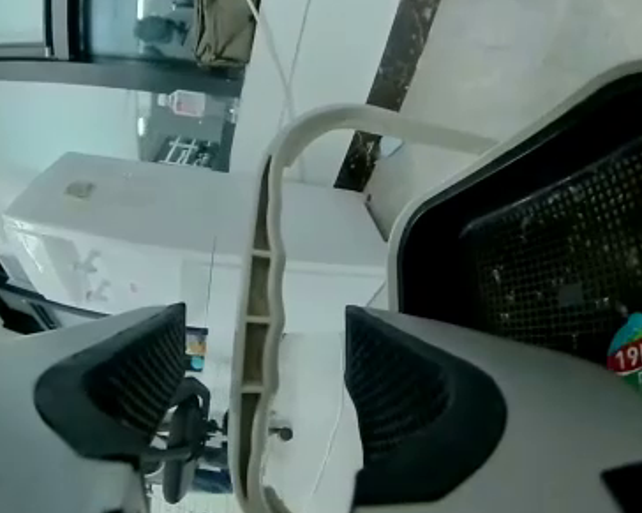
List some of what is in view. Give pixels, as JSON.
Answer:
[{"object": "handle", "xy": [265, 318]}]

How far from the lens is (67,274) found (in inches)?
16.21

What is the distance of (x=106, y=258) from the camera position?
401 mm

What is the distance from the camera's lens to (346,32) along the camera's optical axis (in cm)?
41.4

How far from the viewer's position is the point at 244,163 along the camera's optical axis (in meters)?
0.612

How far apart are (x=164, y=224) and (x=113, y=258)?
117 millimetres

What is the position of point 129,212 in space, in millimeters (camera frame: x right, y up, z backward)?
(-360, 67, -419)

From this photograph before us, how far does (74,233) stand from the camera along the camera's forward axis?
0.347 metres

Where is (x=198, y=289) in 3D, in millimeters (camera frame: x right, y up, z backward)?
(-231, -73, -487)

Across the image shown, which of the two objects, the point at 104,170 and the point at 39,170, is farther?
the point at 39,170

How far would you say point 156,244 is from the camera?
403 millimetres

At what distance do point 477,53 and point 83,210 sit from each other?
0.788m

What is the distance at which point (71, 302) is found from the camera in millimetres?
483

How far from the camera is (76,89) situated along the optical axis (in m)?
0.543

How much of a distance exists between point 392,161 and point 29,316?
3452mm

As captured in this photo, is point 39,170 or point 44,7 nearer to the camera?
point 44,7

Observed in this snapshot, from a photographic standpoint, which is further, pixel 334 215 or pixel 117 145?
pixel 117 145

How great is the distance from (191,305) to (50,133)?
0.957 metres
